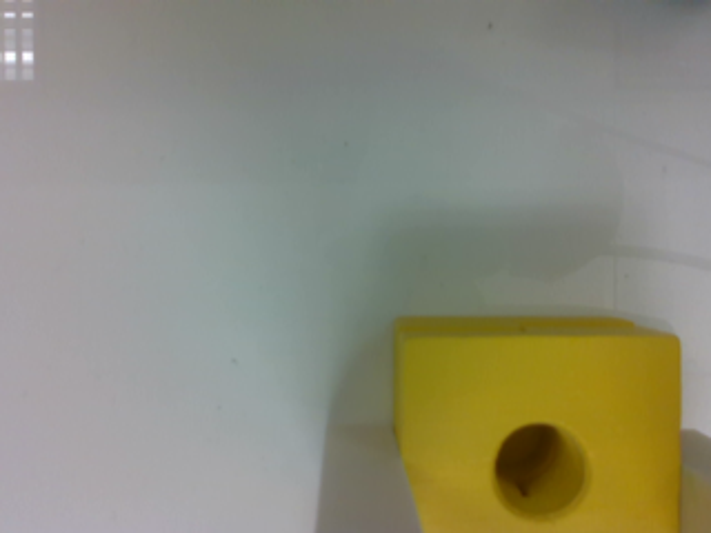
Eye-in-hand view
What is the true 3D distance from the spot at (374,125) to the spot at (283,334), in cm?
It comes to 5.0cm.
The spot at (512,278) vs the spot at (407,374): how much deeper into the scene is the first, in cm?
Approximately 2.9cm.
The spot at (374,125): more than 6.1cm from the lens or not? Return a boolean.
True
Estimate the true distance between the spot at (672,258) and the spot at (512,278). Use cm.
The distance is about 3.6cm.
Is the spot at (672,258) less than 7cm out from the lens? Return a boolean.
False
